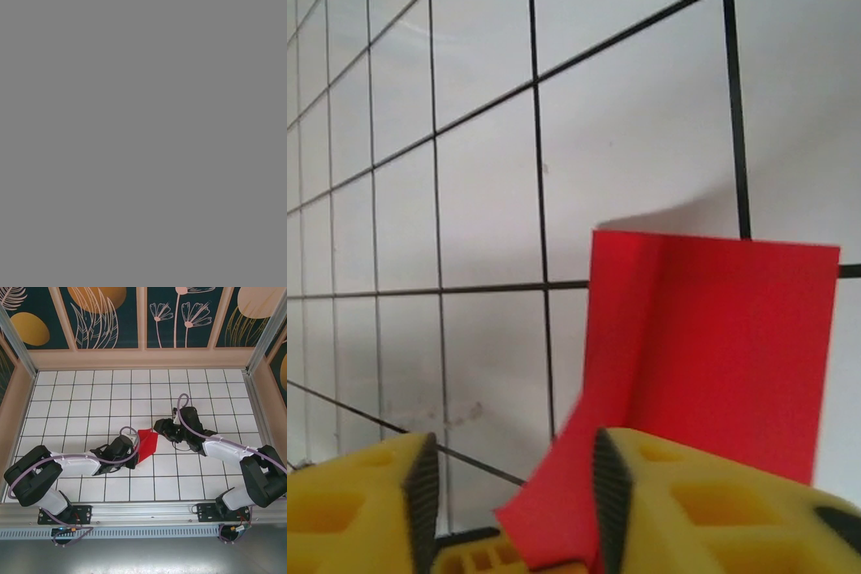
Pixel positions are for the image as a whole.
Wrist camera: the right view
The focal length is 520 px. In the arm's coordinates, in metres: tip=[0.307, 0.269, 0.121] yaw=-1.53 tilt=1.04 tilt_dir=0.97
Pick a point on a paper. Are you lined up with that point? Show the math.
Paper: pixel (714, 340)
Spot straight below the gripper: (798, 390)
Gap right in the picture ≈ -0.026 m
Gap up in the picture ≈ 0.014 m
Picture right, in the arm's axes = (cos(yaw), sin(yaw)) = (cos(-1.53), sin(-1.53)) = (0.041, -0.999)
Picture up, in the arm's axes = (-sin(yaw), cos(yaw)) = (0.999, 0.041)
Move = gap right · picture right + gap up · picture up = -0.026 · (0.041, -0.999) + 0.014 · (0.999, 0.041) = (0.013, 0.027) m
Goal = tip + move = (0.307, 0.269) + (0.013, 0.027) = (0.320, 0.296) m
Distance to move = √(0.013² + 0.027²) = 0.030 m
Lined up (within 0.02 m)? 0.030 ≥ 0.02, so no
